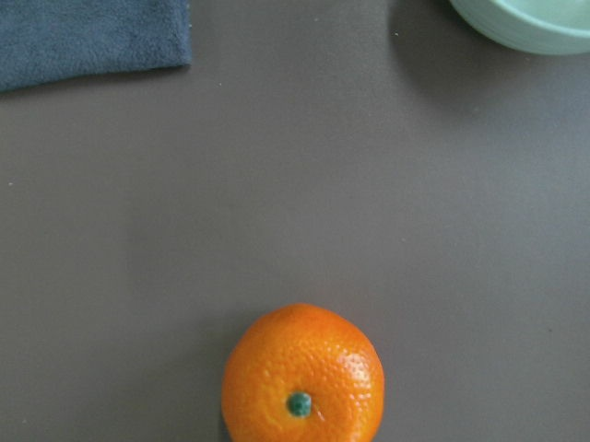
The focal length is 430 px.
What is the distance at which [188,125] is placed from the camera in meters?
0.24

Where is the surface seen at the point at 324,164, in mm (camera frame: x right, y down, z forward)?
(16, -30, 234)

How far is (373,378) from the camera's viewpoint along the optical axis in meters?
0.18

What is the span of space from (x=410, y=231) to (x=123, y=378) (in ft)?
0.56

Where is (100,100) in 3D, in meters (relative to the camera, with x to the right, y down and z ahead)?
(-0.111, -0.067, 0.241)

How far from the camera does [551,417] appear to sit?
218 mm

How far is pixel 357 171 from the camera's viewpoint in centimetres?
23.3

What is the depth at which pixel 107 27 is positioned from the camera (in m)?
0.23

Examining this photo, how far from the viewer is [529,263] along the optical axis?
0.742ft

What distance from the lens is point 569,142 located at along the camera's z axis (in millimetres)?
232

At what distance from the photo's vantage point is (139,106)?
24.0 cm

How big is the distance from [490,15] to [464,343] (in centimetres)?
16.0

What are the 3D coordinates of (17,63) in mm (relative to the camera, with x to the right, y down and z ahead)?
(-153, -86, 233)

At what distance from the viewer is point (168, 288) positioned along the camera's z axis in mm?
230

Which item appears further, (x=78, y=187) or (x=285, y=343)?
(x=78, y=187)

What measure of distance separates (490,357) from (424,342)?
3.5 cm

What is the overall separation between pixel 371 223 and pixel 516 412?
0.12 m

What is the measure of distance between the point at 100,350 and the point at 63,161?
0.348 feet

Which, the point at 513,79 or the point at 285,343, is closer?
the point at 285,343

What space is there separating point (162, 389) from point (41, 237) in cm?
10.7
